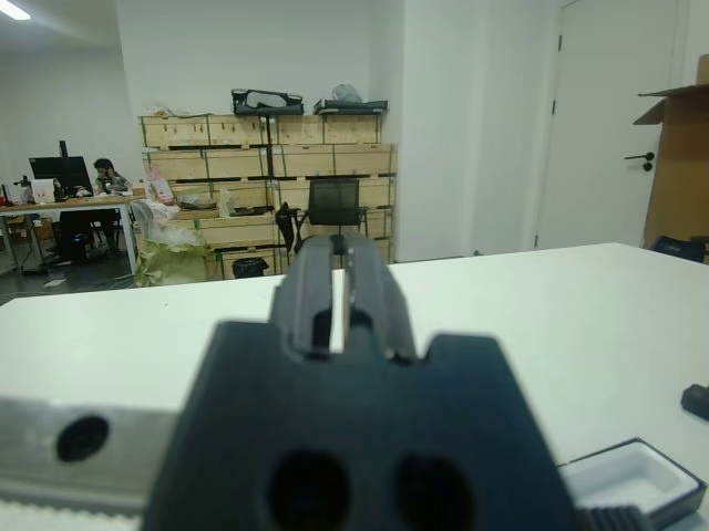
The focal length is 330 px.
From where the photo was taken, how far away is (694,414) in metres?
0.272

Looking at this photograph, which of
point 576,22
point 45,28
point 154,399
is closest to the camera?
point 154,399

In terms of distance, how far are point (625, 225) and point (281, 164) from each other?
2.484 meters

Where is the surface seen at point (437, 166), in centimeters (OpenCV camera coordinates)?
(86.4, -85.1, 277.0)

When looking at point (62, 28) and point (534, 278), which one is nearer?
point (534, 278)

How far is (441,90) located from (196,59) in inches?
82.55

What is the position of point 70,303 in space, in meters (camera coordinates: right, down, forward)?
(-0.476, 0.067, 0.584)

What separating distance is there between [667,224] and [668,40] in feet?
3.440

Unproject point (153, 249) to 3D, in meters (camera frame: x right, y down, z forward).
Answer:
(-1.241, -0.118, 2.235)

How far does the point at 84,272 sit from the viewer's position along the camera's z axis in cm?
300.0

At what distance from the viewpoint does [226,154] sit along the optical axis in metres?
2.685

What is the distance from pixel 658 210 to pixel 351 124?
7.097 ft

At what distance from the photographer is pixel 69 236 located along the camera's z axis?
3232mm

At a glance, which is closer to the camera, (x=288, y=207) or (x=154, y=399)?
(x=154, y=399)

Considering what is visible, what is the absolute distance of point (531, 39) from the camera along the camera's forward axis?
2.552m

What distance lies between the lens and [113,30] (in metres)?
3.057

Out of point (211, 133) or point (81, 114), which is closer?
point (211, 133)

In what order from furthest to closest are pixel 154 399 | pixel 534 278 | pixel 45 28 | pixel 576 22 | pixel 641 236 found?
pixel 45 28
pixel 576 22
pixel 641 236
pixel 534 278
pixel 154 399

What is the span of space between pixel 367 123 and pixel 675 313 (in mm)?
2734

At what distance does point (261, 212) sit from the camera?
2774 mm

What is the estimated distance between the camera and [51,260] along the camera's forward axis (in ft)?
10.884

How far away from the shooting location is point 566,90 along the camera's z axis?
8.031 ft

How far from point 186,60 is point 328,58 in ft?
4.062
